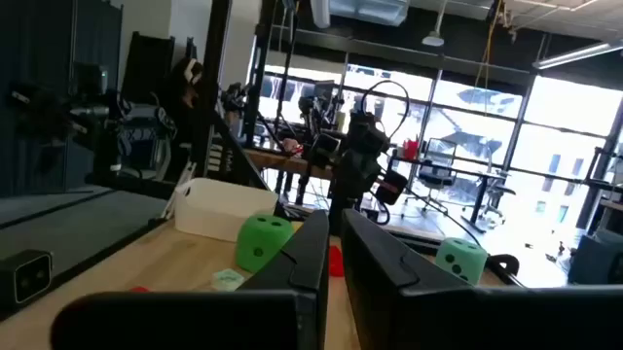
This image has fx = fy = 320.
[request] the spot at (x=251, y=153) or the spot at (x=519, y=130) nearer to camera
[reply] The spot at (x=251, y=153).
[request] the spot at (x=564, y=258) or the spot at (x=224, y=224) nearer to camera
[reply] The spot at (x=224, y=224).
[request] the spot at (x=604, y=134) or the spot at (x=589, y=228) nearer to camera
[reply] The spot at (x=589, y=228).
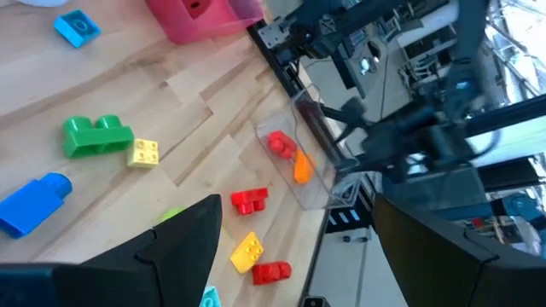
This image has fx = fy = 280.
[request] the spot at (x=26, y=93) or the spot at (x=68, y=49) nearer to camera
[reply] The spot at (x=26, y=93).
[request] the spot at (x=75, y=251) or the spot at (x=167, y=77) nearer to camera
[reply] The spot at (x=75, y=251).
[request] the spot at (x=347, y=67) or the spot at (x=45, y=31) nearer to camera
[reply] The spot at (x=45, y=31).
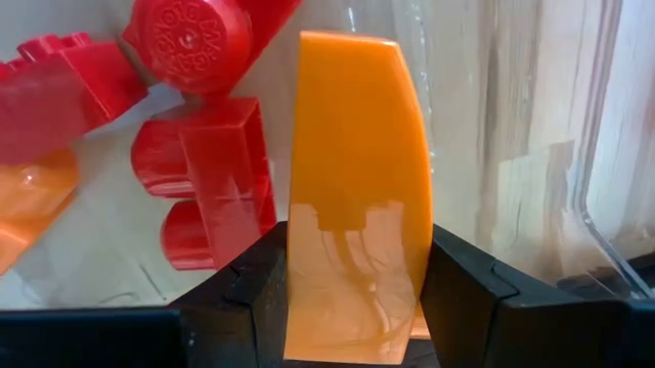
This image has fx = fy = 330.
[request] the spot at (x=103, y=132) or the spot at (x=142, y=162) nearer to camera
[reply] The spot at (x=142, y=162).
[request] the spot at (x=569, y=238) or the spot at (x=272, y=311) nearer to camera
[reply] The spot at (x=272, y=311).
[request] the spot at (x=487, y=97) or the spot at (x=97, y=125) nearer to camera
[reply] The spot at (x=97, y=125).
